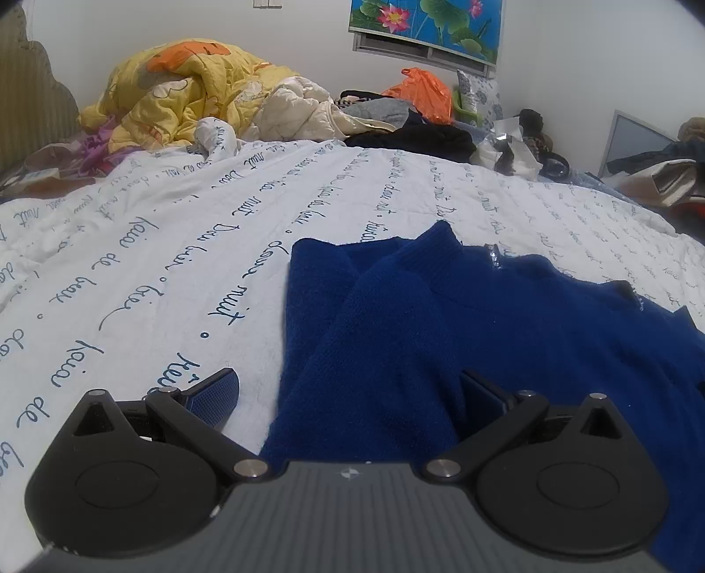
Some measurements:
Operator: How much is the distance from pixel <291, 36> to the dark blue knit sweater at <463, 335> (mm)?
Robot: 2114
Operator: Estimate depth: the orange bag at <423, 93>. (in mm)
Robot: 1220
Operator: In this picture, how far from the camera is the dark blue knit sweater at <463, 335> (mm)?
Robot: 173
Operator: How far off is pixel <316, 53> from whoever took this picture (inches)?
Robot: 63.9
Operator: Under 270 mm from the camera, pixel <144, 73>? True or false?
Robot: False.
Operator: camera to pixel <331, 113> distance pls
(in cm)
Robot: 59.7
